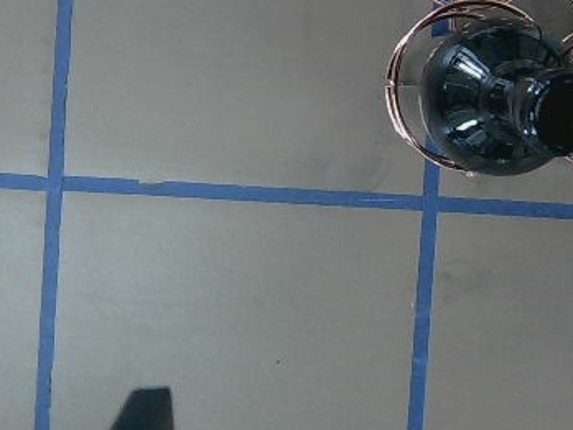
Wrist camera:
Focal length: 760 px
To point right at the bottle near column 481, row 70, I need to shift 5 cm right and 6 cm up.
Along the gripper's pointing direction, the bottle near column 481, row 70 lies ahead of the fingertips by 17 cm.
